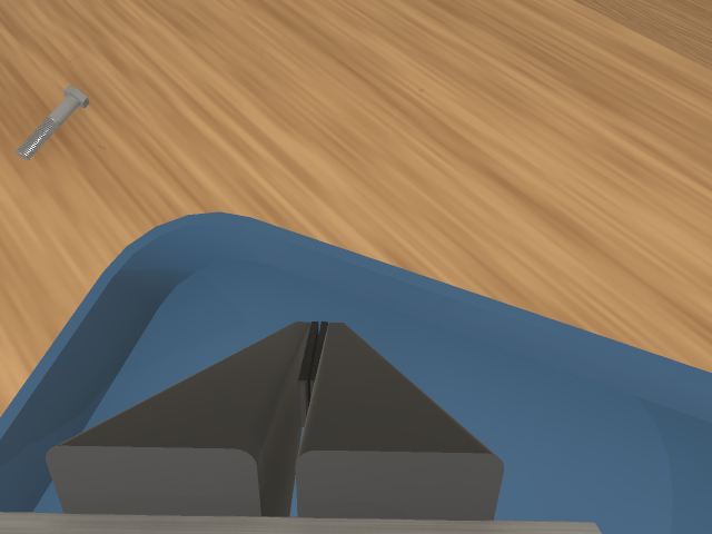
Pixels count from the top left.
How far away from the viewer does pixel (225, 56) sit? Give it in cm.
I'd say 20.9 centimeters.
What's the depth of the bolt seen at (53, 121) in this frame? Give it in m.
Estimated at 0.183 meters.
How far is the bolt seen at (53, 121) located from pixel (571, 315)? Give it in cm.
25.0 centimeters
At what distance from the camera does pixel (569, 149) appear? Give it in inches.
The depth is 7.0 inches.
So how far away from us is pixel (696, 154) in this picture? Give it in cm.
Around 17.6 centimeters.
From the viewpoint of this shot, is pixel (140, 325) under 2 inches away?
no
